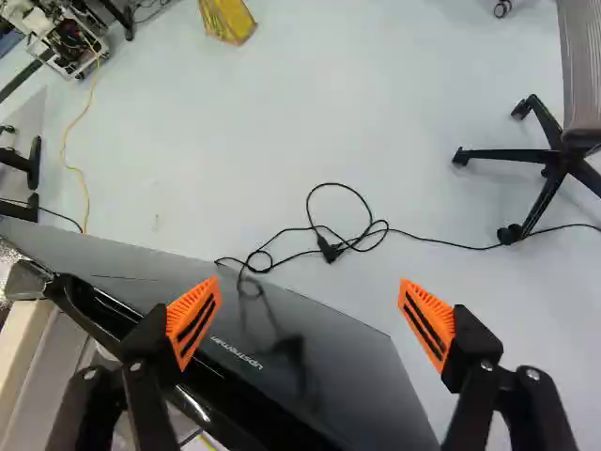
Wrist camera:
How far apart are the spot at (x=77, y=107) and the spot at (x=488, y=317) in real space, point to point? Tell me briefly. Roughly 326.5cm.
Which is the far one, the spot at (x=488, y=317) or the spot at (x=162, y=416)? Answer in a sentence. The spot at (x=488, y=317) is deeper.
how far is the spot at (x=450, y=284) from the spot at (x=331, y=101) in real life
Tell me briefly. Just about 108.2cm.
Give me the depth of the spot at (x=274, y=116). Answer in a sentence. It's about 130.5cm away.
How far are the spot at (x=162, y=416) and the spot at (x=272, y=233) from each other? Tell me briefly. Roughly 103.5cm in a straight line.
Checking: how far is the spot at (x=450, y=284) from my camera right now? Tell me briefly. Estimated at 87.0cm.
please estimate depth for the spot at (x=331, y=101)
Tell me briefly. Maybe 123.3cm.
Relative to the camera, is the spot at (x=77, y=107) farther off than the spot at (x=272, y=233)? Yes.
